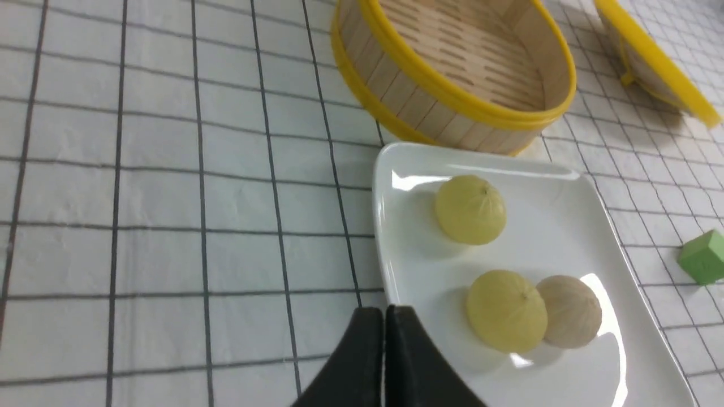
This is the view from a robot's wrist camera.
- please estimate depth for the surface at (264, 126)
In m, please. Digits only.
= 0.374
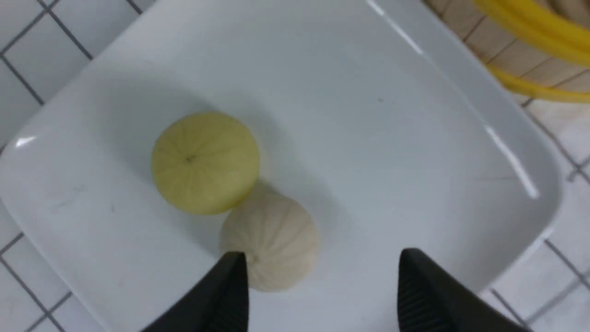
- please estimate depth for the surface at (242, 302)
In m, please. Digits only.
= 0.109
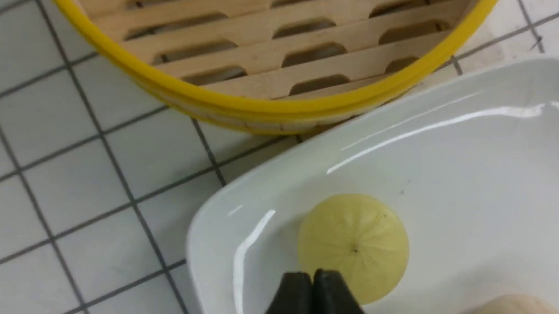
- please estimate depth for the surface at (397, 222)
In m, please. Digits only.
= 0.239
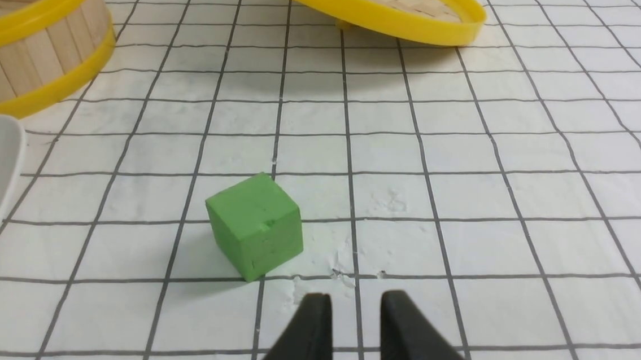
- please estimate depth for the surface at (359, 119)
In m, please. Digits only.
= 0.361
